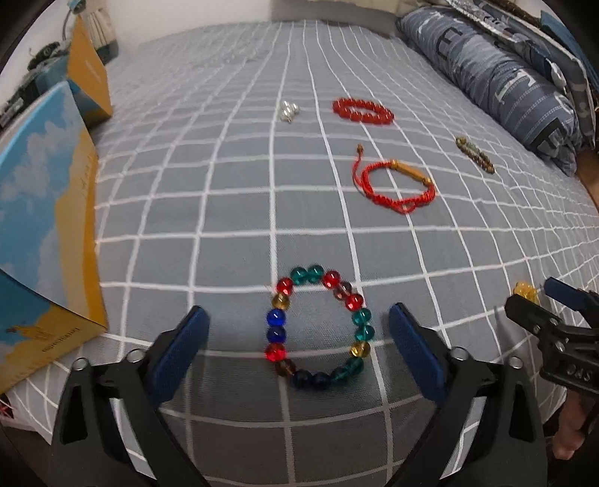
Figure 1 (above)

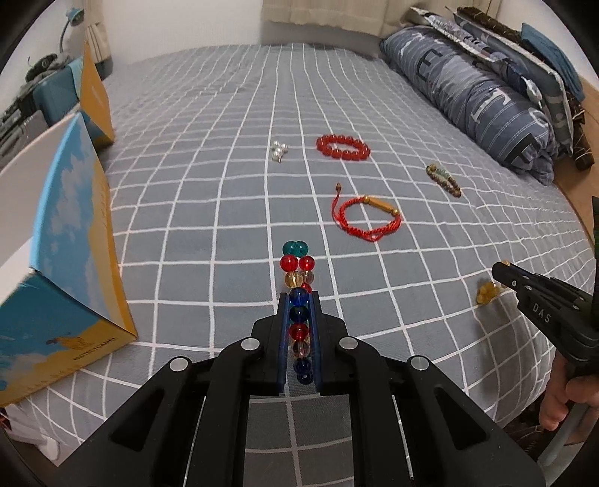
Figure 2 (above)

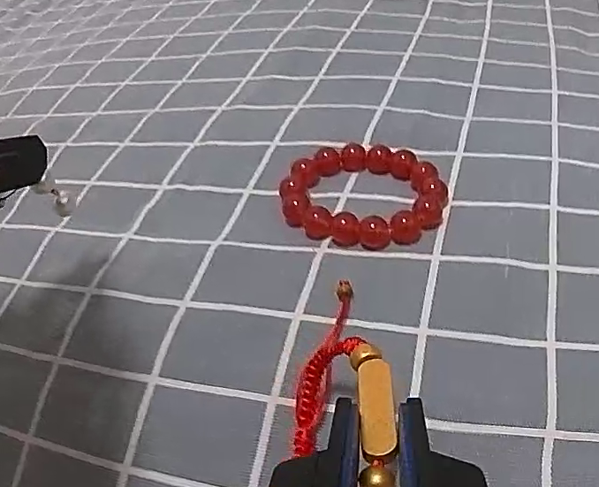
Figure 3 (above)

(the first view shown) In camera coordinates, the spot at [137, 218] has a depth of 15 cm.
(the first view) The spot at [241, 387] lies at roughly 9 cm from the camera.
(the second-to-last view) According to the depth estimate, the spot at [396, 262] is 20 cm from the camera.
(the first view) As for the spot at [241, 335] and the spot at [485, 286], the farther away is the spot at [485, 286].
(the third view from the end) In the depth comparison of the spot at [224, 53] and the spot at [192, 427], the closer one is the spot at [192, 427].
